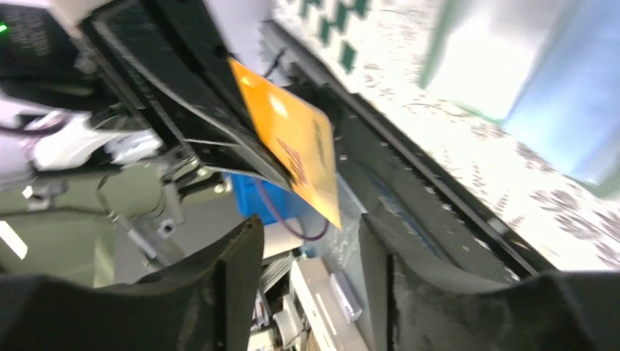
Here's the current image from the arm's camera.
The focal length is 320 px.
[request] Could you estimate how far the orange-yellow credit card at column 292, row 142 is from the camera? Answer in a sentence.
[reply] The orange-yellow credit card at column 292, row 142 sits about 14.1 centimeters away.
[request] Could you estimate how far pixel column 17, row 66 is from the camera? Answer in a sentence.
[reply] Pixel column 17, row 66 sits about 19.1 centimeters away.
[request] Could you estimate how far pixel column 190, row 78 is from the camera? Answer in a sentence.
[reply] Pixel column 190, row 78 sits about 16.4 centimeters away.
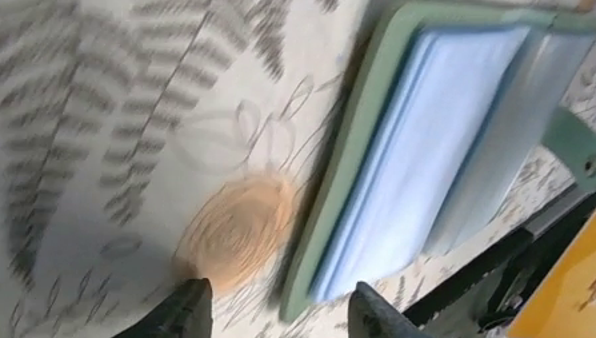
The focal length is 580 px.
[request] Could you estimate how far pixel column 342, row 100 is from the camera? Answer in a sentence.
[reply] Pixel column 342, row 100 sits about 15.2 centimeters away.
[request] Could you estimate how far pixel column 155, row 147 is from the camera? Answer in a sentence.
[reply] Pixel column 155, row 147 sits about 11.3 centimeters away.
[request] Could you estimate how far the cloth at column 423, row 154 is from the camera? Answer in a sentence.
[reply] The cloth at column 423, row 154 sits about 18.6 centimeters away.
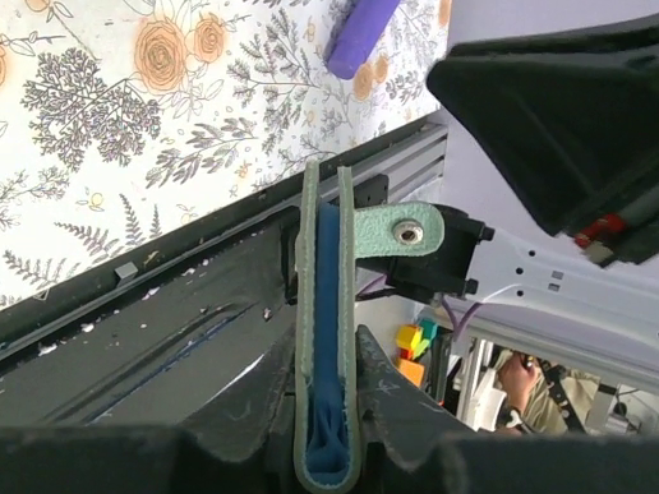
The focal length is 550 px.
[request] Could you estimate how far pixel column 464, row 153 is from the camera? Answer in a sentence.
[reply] Pixel column 464, row 153 sits about 80.3 centimeters away.
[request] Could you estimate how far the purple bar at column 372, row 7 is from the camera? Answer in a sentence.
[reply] The purple bar at column 372, row 7 sits about 47.3 centimeters away.
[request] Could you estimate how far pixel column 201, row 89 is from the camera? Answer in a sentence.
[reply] Pixel column 201, row 89 sits about 35.4 centimeters away.
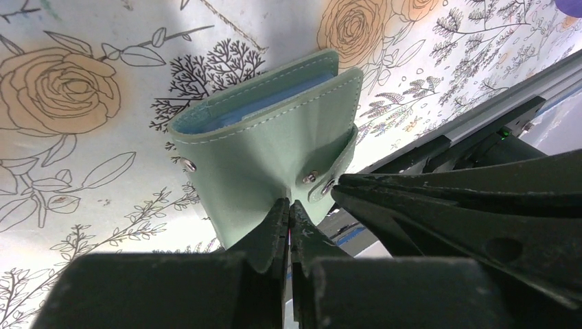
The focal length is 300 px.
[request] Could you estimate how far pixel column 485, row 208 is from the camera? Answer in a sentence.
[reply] Pixel column 485, row 208 sits about 9.4 centimeters away.
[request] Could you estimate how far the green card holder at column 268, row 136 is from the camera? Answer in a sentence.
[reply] The green card holder at column 268, row 136 sits about 10.8 centimeters away.
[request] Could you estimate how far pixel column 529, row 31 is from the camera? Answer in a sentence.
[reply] Pixel column 529, row 31 sits about 22.1 centimeters away.
